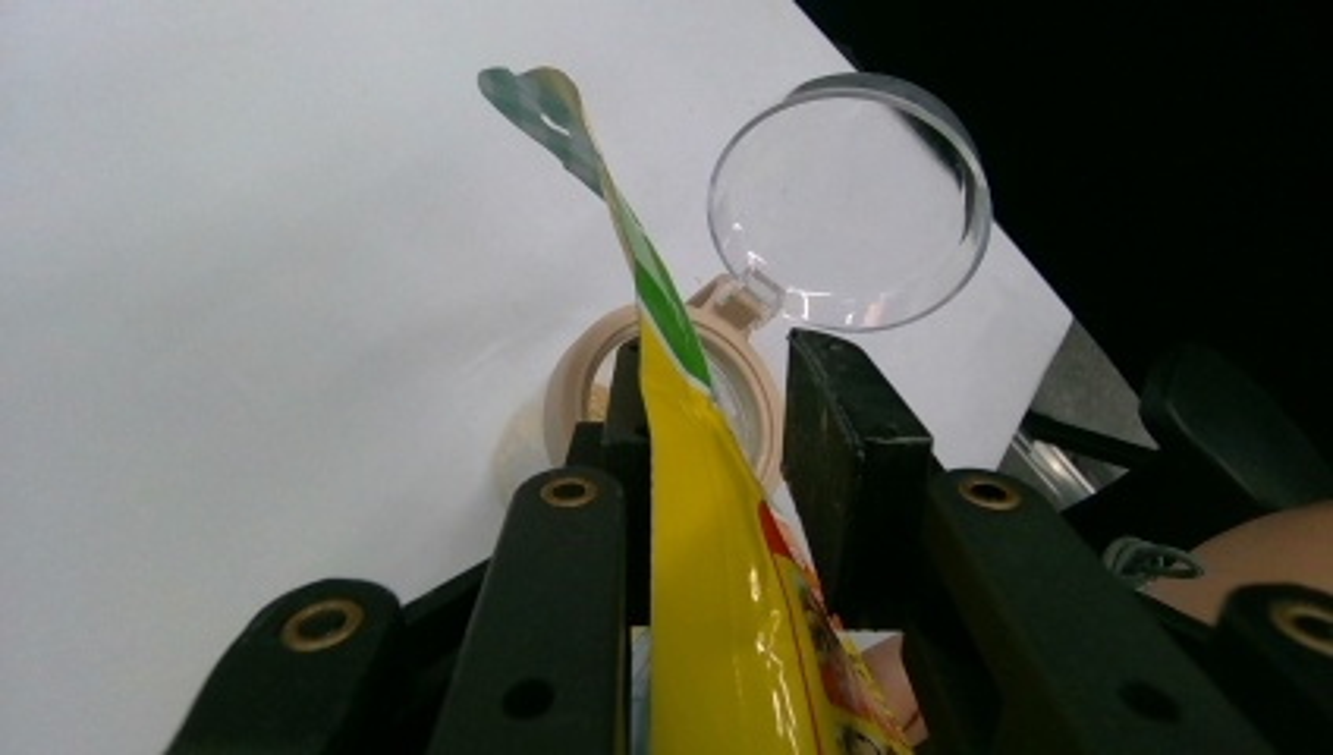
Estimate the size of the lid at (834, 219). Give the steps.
Real size: about 7.9 cm
Edges: (741, 282), (963, 134)
Size in pixels = sqrt((963 - 741)^2 + (282 - 134)^2) = 267 px
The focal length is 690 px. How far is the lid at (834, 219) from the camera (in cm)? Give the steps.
Depth = focal length * real size / size in pixels = 690 * 7.9 / 267 = 20.4 cm
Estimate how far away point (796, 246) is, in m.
0.214
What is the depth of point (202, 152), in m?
0.268
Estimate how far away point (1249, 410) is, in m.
0.398
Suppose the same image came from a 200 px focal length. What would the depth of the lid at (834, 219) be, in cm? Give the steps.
Depth = focal length * real size / size in pixels = 200 * 7.9 / 267 = 5.9 cm
